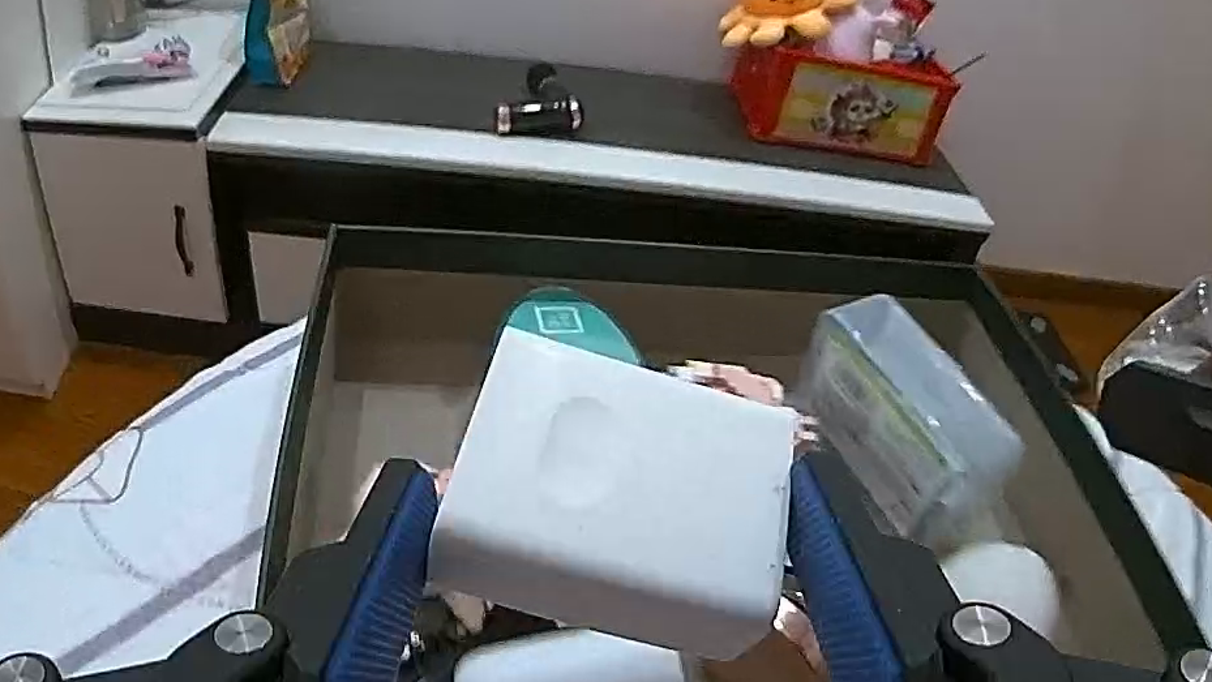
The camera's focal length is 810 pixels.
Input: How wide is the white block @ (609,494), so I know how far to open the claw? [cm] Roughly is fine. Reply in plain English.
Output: Roughly 5 cm.
